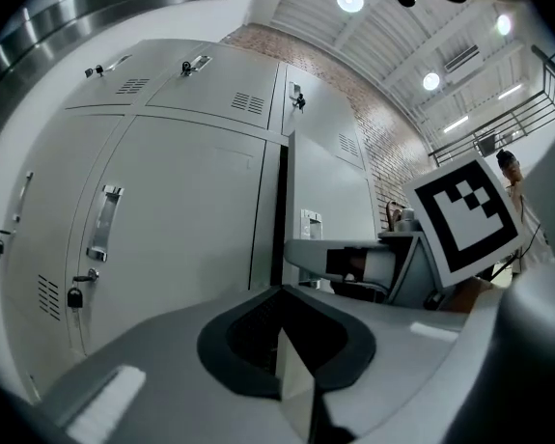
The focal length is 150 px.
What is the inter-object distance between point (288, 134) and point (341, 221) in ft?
0.695

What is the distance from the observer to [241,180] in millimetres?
221

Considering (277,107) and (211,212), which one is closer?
(211,212)

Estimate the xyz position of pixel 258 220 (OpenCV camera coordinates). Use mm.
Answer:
(-29, -2, 218)

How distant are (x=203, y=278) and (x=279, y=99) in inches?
16.55

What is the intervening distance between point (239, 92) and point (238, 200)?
276mm

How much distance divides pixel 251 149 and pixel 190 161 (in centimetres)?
10.6

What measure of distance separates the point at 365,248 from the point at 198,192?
0.692ft

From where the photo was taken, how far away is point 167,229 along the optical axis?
16.7cm

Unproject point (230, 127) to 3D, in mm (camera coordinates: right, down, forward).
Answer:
(-88, -175, 234)

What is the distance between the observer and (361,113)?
1433 millimetres

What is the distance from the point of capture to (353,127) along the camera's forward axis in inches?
16.15

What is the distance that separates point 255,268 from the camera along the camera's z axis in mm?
200

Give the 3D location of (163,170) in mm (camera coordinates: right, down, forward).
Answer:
(-169, -76, 177)

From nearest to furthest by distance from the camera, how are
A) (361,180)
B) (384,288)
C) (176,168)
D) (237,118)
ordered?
(384,288)
(176,168)
(237,118)
(361,180)

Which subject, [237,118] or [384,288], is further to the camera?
[237,118]

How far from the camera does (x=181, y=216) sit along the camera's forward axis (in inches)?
6.98

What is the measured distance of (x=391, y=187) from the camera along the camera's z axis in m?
1.222

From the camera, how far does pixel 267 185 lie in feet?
0.777

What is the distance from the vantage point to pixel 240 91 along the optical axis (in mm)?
266

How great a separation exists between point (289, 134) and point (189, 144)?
0.198 m

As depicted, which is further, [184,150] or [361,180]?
[361,180]

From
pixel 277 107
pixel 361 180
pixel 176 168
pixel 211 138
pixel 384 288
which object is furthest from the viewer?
pixel 361 180
